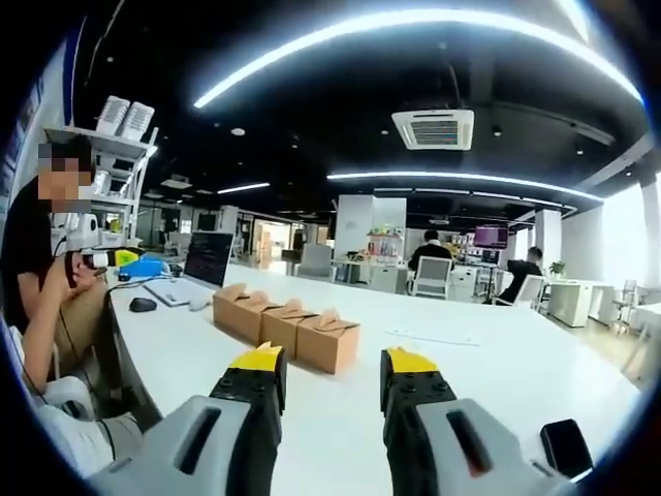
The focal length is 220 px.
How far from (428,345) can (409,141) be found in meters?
2.683

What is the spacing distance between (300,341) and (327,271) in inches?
111.12

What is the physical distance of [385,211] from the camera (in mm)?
4307

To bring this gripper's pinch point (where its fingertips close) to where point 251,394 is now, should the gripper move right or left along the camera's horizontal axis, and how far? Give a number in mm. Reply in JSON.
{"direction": "left", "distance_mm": 41}

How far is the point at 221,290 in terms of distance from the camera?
21.42 inches

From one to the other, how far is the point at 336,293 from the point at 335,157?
3215 mm

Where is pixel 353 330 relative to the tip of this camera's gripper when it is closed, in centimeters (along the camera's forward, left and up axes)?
(28.9, -2.9, -10.8)

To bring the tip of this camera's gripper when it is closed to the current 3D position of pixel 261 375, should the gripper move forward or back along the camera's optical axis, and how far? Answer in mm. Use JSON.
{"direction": "back", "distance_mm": 53}

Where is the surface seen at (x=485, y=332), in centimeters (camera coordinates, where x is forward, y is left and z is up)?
(56.5, -51.6, -28.2)

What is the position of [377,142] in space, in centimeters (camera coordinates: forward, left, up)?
(298.1, -66.7, 162.5)

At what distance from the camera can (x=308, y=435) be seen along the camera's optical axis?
0.669ft

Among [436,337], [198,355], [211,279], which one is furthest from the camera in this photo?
[211,279]

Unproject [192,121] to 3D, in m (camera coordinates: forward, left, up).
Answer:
(2.374, 2.149, 1.946)

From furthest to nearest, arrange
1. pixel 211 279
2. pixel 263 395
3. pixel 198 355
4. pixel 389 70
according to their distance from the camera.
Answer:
pixel 389 70 > pixel 211 279 > pixel 198 355 > pixel 263 395

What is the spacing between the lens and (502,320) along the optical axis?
2.166 feet

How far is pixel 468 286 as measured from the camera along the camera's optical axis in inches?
106.45

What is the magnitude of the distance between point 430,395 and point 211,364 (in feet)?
1.361

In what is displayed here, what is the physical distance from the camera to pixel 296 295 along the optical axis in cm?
99.8

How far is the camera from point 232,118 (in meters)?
2.477

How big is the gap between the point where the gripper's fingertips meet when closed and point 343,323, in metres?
0.321

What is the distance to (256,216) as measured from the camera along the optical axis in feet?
16.048

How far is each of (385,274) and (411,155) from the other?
2.000m

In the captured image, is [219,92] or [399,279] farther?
[399,279]

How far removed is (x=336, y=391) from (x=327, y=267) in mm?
2924

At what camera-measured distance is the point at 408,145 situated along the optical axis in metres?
2.581

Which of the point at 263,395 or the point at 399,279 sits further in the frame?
the point at 399,279

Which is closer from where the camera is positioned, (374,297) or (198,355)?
(198,355)
